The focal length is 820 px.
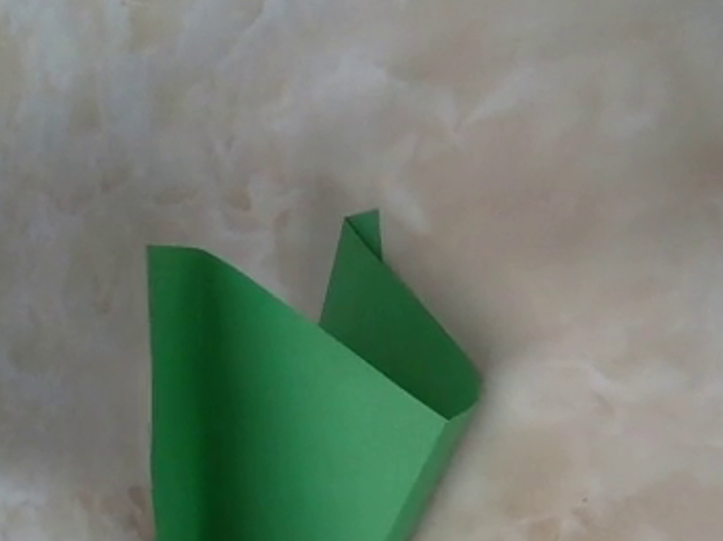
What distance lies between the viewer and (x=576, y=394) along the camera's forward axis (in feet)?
0.569

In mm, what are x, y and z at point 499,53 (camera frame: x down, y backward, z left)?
(-50, -193, -32)

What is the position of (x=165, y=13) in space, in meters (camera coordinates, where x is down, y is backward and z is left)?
(-0.083, -0.289, 0.063)

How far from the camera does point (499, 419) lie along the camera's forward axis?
0.615ft

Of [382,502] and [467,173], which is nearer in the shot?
[382,502]

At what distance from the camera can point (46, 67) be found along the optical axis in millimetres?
347

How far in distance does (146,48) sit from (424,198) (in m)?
0.137

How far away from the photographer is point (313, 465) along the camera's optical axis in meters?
0.180

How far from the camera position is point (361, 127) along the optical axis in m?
0.223

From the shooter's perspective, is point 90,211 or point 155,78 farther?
point 90,211

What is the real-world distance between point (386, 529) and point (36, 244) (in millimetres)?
233

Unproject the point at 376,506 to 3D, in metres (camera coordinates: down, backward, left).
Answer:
(0.051, -0.172, -0.003)

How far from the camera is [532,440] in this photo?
18.1cm

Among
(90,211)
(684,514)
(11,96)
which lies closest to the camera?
(684,514)

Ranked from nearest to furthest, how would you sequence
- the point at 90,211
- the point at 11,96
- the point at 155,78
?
1. the point at 155,78
2. the point at 90,211
3. the point at 11,96

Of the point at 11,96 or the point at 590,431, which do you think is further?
the point at 11,96

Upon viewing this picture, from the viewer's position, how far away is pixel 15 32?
1.204 feet

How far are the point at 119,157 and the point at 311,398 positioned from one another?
163 mm

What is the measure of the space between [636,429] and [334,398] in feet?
0.210

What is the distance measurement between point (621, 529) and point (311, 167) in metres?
0.129

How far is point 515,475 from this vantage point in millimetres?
183

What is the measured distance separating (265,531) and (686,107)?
132 millimetres

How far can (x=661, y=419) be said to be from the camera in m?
0.159
